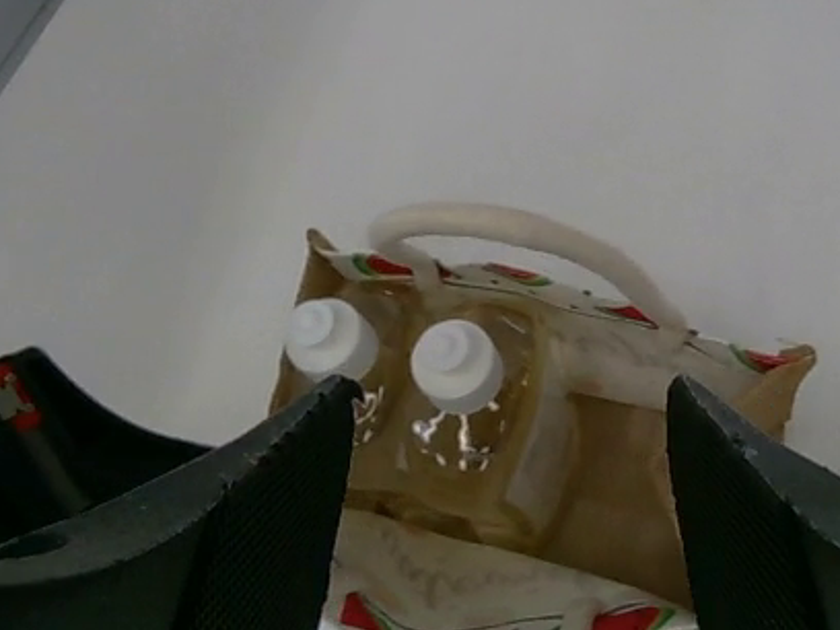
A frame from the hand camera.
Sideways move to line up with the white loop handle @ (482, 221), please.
left: 0.3 inches
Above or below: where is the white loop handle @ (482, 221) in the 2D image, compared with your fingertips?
above
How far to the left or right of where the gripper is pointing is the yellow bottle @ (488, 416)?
left: 0.4 inches
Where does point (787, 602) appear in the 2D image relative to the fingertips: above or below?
below
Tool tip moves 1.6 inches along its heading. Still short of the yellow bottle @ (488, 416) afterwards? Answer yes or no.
yes
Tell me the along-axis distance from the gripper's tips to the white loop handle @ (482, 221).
3.0 inches
